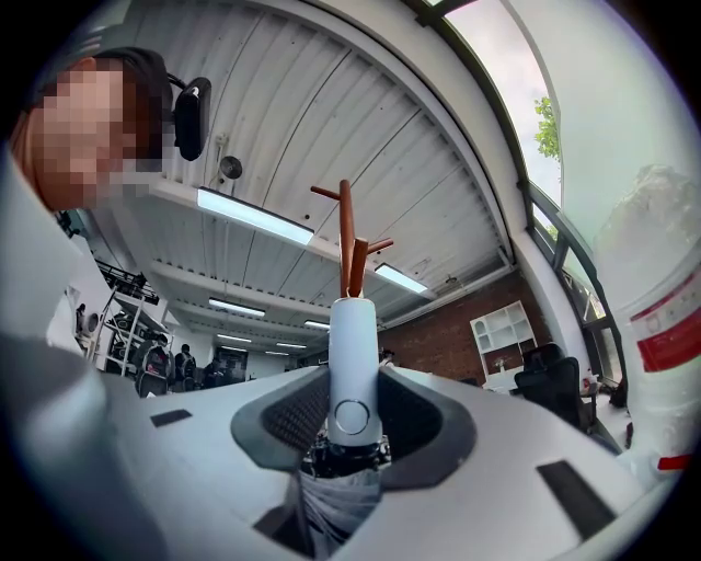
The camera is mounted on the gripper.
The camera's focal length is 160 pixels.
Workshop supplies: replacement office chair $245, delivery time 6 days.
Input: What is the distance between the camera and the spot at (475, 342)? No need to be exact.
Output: 9 feet
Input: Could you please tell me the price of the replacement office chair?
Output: The replacement office chair costs $245.
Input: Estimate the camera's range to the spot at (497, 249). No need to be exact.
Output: 8 feet
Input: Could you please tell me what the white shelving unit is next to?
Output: A brick wall
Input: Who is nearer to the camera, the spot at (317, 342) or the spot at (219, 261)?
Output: the spot at (219, 261)
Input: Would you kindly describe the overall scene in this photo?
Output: This is a wide, fisheye view of a workshop-like room with a pale corrugated ceiling and long bright lights. A light-coloured cylinder with brown, peg-like pieces above it stands in the middle, between dark gripper parts. A person with a blurred face is at the upper left, and large windows curve along the right.
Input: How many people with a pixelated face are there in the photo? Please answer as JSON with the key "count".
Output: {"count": 1}
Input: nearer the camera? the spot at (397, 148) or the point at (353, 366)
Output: the point at (353, 366)
